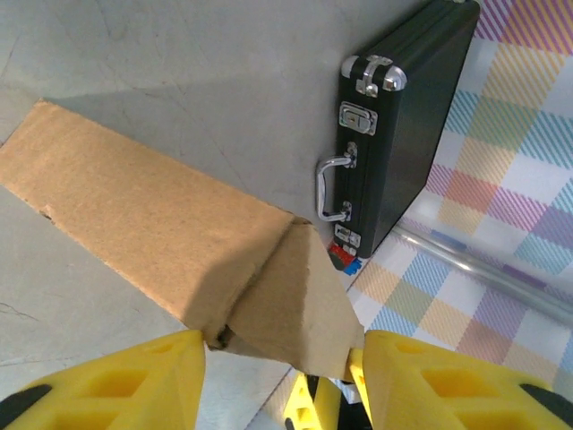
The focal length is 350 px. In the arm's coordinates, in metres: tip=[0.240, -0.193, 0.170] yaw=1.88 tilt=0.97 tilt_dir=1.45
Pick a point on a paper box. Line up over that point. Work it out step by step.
Paper box: at (161, 224)
Going straight down, the gripper lands at: (268, 337)
Gap right in the picture ~ 0.006 m, ignoring height (the point only appears left of the landing spot because of the viewpoint)
Gap up in the picture ~ 0.011 m
Picture right, in the arm's axes = (cos(yaw), sin(yaw)) = (cos(1.88), sin(1.88)) = (-0.304, 0.953)
Picture up, in the arm's axes = (-sin(yaw), cos(yaw)) = (-0.953, -0.304)
Move = gap right * picture right + gap up * picture up = 0.006 * (-0.304, 0.953) + 0.011 * (-0.953, -0.304) = (-0.012, 0.002) m
Goal = tip + move = (0.240, -0.193) + (-0.012, 0.002) = (0.228, -0.191) m
Length of the move = sqrt((-0.012)**2 + 0.002**2) = 0.012 m
Lined up already (within 0.02 m)? 0.012 < 0.02, so yes
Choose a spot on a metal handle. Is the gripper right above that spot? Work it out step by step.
Metal handle: at (321, 188)
Going straight down, the gripper lands at: (268, 337)
Gap right in the picture ~ 0.245 m
Gap up in the picture ~ -0.186 m, ignoring height (the point only appears above the landing spot because of the viewpoint)
Picture right, in the arm's axes = (cos(yaw), sin(yaw)) = (cos(1.88), sin(1.88)) = (-0.304, 0.953)
Picture up, in the arm's axes = (-sin(yaw), cos(yaw)) = (-0.953, -0.304)
Move = gap right * picture right + gap up * picture up = 0.245 * (-0.304, 0.953) + (-0.186) * (-0.953, -0.304) = (0.103, 0.290) m
Goal = tip + move = (0.240, -0.193) + (0.103, 0.290) = (0.343, 0.097) m
Length of the move = sqrt(0.103**2 + 0.290**2) = 0.308 m
Lined up (within 0.02 m)? 0.308 >= 0.02, so no
